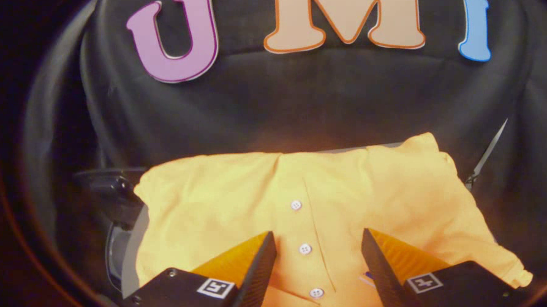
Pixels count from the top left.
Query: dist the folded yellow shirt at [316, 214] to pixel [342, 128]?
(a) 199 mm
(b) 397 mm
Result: (b)
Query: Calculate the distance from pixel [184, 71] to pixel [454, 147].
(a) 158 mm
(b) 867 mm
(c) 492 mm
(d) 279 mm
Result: (b)
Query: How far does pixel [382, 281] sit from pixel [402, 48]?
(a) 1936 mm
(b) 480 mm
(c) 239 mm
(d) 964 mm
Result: (b)
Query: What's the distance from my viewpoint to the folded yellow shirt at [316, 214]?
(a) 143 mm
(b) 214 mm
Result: (a)
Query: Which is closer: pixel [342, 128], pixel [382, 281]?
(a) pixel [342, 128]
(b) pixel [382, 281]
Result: (b)
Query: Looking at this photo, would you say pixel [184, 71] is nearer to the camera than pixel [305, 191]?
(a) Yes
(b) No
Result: (b)
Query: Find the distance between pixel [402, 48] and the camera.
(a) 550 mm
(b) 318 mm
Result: (b)
